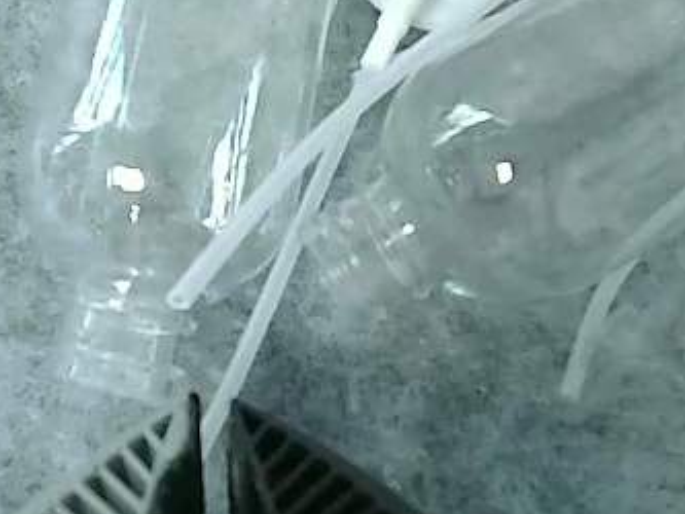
Question: From the neighbour bottle near (614, 93), how far is pixel (340, 40)?
Answer: approx. 0.05 m

Question: So how far away from us is the uncapped bottle near (192, 70) in this picture?
Answer: approx. 0.18 m

Question: What distance separates the thin tube near (286, 264) from the camera?
Answer: approx. 0.16 m

Question: What's the distance between the thin tube near (286, 264) and the uncapped bottle near (192, 70)?
Answer: approx. 0.04 m

Question: Find the distance between the neighbour bottle near (614, 93) and the camera.
Answer: approx. 0.17 m

Question: How far off is pixel (167, 159) from whoever took this picture?
Answer: approx. 0.17 m

Question: Could you estimate how far pixel (542, 465) is from the camera?
Answer: approx. 0.15 m

